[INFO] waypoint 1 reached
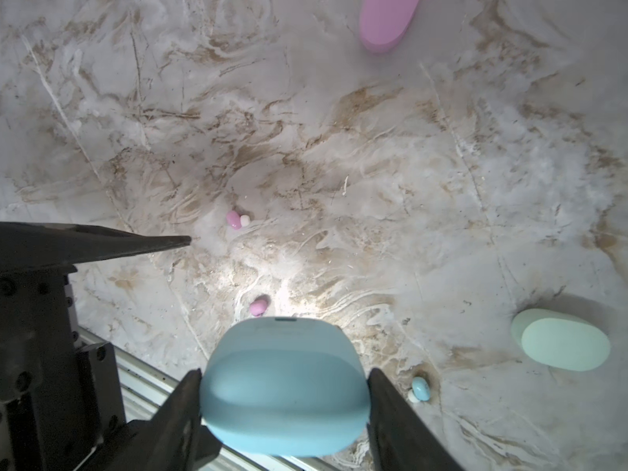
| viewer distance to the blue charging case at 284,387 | 86 mm. |
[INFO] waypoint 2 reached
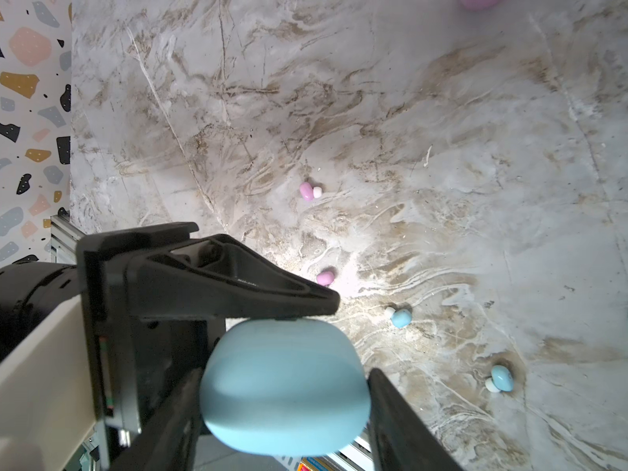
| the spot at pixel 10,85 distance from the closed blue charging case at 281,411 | 700 mm. |
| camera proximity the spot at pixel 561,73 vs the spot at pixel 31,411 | The spot at pixel 31,411. |
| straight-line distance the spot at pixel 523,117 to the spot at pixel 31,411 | 341 mm. |
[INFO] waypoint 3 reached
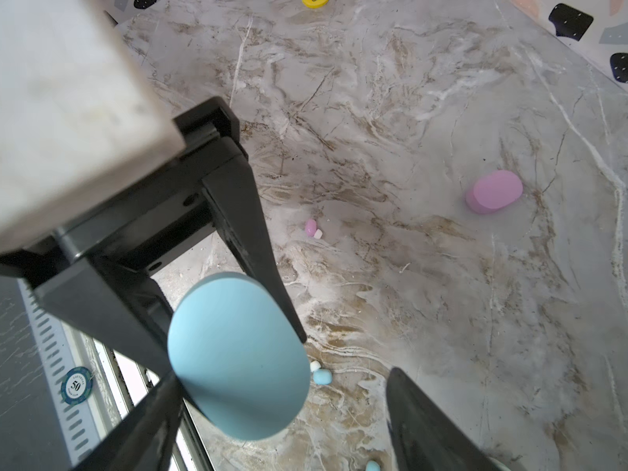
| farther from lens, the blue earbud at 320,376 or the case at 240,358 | The blue earbud. |
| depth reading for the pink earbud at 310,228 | 343 mm. |
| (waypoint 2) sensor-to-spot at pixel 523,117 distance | 241 mm. |
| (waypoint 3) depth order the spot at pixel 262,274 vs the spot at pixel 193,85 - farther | The spot at pixel 193,85. |
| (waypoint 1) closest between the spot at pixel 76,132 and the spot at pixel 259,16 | The spot at pixel 259,16. |
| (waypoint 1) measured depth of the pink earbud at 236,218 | 286 mm. |
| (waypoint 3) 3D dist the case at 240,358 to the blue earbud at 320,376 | 242 mm. |
